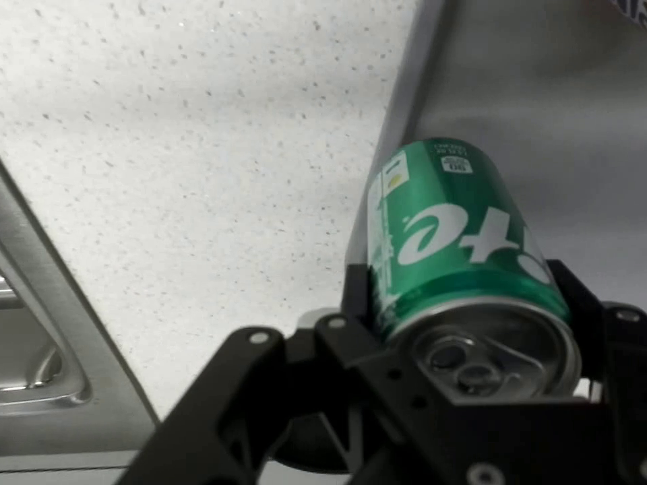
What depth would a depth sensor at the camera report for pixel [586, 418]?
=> 8.5 cm.
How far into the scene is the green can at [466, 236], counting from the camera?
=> 14.0 cm.
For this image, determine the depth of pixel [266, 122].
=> 26.5 cm.
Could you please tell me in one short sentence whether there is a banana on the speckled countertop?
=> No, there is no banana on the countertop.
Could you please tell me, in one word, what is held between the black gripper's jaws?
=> Can
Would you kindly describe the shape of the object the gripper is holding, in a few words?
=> A cylinder
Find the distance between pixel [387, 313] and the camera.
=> 13.4 cm.
